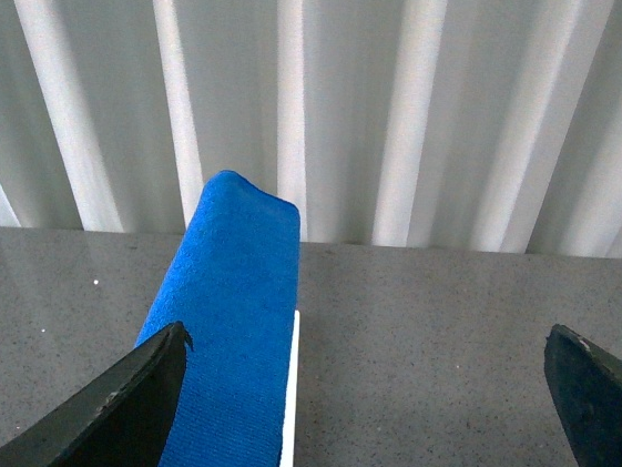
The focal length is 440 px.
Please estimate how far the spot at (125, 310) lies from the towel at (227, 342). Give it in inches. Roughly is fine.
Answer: 12
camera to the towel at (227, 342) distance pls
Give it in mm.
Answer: 253
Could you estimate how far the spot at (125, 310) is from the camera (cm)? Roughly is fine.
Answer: 52
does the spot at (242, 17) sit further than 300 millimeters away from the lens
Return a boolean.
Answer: True
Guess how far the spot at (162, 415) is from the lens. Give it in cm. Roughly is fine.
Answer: 9
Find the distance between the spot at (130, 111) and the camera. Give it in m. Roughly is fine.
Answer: 0.61
